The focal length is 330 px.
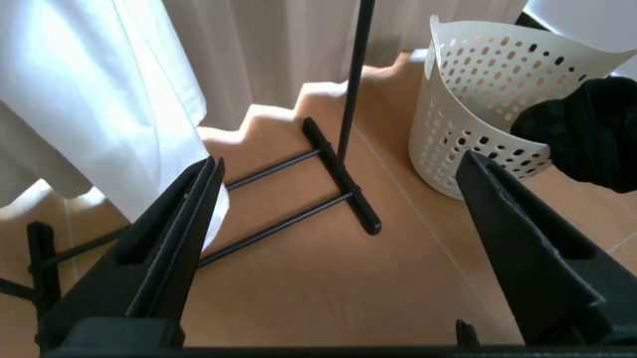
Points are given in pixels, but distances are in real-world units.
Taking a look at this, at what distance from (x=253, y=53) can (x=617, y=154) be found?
31.81 inches

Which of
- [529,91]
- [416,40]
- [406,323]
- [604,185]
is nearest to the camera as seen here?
[604,185]

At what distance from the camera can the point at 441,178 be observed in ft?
2.749

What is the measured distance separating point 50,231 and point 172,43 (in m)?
0.645

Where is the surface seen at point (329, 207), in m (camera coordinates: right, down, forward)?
(0.038, 0.075, 0.877)

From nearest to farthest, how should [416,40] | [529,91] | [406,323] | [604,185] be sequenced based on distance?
[604,185] → [406,323] → [529,91] → [416,40]

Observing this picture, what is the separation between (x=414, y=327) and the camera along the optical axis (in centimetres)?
72.9

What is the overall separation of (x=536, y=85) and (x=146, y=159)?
95.6 centimetres

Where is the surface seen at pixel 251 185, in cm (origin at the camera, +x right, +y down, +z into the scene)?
(-17.8, 1.7, 90.5)

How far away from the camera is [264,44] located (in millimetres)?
821

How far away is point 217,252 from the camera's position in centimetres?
79.3

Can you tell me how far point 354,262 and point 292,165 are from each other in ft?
1.065

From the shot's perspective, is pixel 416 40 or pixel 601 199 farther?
pixel 416 40

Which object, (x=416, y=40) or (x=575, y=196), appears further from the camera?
(x=416, y=40)

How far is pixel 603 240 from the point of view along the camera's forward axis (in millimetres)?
848

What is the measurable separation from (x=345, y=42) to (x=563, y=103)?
1.848ft

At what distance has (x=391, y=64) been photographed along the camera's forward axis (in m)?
1.127

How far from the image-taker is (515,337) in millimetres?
714

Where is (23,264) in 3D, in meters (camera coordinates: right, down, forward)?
(-0.698, 0.203, 0.771)

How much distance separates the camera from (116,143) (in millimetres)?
264

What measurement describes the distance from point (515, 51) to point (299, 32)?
22.03 inches

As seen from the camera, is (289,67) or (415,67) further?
(415,67)

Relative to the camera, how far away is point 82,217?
847mm
